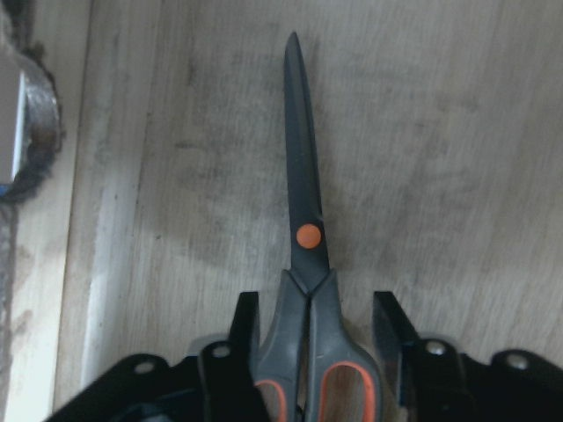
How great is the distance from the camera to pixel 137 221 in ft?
0.579

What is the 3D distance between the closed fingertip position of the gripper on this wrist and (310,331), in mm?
10

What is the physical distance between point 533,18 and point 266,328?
0.171 m

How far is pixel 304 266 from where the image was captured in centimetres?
16.2

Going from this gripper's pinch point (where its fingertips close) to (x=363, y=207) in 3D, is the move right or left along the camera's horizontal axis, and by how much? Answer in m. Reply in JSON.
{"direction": "right", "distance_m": 0.021}

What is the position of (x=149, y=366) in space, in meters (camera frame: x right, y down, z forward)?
(-0.035, 0.039, 0.104)

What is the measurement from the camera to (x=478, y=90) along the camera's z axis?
0.169 metres

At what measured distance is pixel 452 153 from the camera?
6.83 inches

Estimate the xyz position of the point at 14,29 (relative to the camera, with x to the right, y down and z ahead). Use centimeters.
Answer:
(-6.8, -4.5, 10.1)

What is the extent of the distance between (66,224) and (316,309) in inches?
3.69

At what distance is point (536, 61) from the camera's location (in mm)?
168

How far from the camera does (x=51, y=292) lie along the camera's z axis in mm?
133

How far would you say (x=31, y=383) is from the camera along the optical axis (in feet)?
0.430

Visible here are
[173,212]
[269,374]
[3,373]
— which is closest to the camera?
[3,373]

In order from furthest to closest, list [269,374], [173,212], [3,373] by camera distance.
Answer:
[173,212]
[269,374]
[3,373]

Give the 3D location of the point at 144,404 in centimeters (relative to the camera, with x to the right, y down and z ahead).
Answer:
(-3.4, 4.6, 9.7)

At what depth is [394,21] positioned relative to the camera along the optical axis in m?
0.165

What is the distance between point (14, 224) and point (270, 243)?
9.6cm

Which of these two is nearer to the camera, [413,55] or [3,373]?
[3,373]

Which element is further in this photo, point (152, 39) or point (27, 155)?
point (152, 39)

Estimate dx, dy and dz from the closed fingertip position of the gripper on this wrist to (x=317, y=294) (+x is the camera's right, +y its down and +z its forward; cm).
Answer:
(0.0, -0.6, 0.0)

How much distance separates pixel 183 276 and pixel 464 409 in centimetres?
13.1

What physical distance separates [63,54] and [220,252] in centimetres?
9.5

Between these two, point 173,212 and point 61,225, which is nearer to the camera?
point 61,225

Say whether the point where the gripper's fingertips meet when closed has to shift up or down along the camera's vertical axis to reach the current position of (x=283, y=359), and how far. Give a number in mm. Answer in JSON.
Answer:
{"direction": "down", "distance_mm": 18}

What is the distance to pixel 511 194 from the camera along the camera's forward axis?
0.177 meters

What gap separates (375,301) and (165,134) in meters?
0.107
